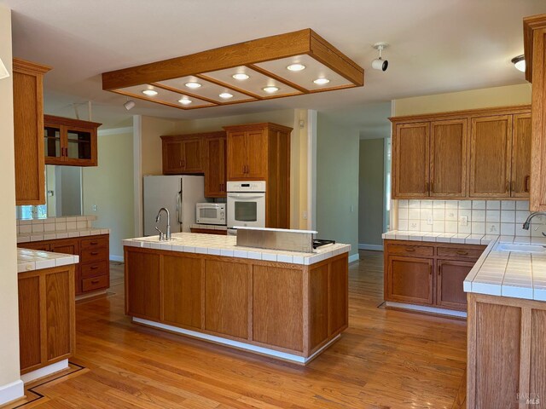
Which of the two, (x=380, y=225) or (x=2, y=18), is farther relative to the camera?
(x=380, y=225)

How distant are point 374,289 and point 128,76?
3977mm

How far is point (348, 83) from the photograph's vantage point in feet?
12.1

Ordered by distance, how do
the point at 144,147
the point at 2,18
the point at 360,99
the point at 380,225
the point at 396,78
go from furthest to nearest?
the point at 380,225 → the point at 144,147 → the point at 360,99 → the point at 396,78 → the point at 2,18

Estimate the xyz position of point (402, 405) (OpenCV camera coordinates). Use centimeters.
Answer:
(80, 125, 259)

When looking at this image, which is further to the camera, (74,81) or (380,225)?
(380,225)

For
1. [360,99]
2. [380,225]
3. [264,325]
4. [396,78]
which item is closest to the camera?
[264,325]

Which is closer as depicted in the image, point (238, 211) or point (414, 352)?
point (414, 352)

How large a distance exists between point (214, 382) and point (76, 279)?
111 inches

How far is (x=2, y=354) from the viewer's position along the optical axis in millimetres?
2537

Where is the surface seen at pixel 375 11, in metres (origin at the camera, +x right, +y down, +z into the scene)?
(0.64, -1.21, 2.61)

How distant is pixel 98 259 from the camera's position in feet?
17.1

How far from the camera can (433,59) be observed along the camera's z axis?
3537 millimetres

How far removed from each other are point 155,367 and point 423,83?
12.1 feet

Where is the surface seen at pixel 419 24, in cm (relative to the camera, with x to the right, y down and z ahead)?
(99, -122, 281)

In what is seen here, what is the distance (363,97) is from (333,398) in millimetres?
3507

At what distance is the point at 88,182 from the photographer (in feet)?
26.4

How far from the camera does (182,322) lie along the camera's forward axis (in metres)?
3.71

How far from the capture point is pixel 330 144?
668 centimetres

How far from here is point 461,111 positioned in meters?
4.37

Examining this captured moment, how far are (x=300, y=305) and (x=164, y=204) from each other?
11.8 ft

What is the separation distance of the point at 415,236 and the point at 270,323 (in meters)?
2.07

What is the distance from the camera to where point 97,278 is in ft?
17.0
